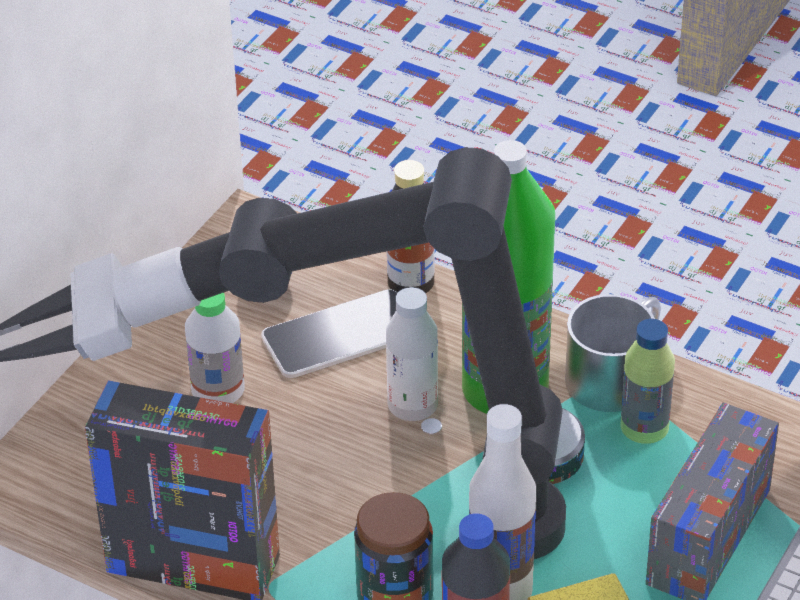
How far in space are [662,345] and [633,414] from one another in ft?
0.297

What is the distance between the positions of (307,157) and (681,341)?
0.754 metres

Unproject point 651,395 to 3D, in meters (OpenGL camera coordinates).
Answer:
(0.244, -0.092, -2.364)

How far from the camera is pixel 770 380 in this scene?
3.771 meters

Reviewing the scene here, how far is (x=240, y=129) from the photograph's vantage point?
4229 millimetres

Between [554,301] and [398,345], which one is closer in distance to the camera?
[398,345]

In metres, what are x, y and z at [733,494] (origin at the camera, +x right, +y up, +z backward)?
(0.305, -0.178, -2.233)

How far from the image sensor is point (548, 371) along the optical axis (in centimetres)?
244.3

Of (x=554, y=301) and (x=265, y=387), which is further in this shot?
(x=554, y=301)

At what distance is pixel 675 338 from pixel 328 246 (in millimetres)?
1775

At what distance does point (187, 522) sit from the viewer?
7.279ft

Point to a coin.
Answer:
[431,426]

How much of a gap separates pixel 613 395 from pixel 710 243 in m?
1.612

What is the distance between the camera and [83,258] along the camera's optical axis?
2451mm

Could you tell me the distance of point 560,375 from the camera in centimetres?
248.2

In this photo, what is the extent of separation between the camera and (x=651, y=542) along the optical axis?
2238 millimetres

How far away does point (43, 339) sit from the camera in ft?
7.376

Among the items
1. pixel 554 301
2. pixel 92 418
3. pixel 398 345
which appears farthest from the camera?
pixel 554 301
